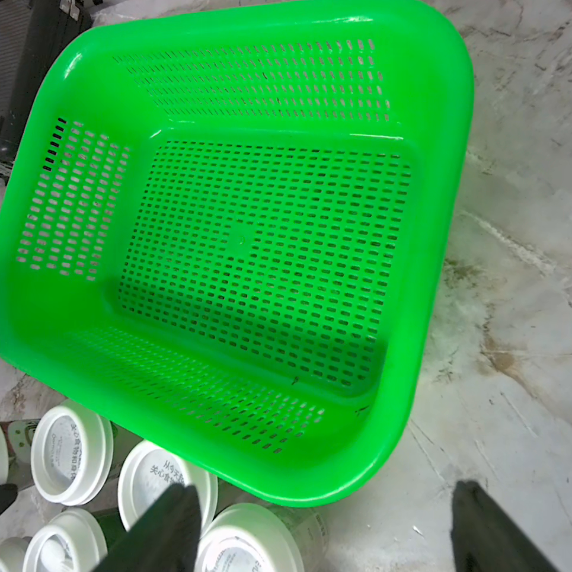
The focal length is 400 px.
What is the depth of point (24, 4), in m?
0.474
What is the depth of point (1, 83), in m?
0.467
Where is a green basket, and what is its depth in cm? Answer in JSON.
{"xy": [216, 251], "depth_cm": 36.1}
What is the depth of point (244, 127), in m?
0.368
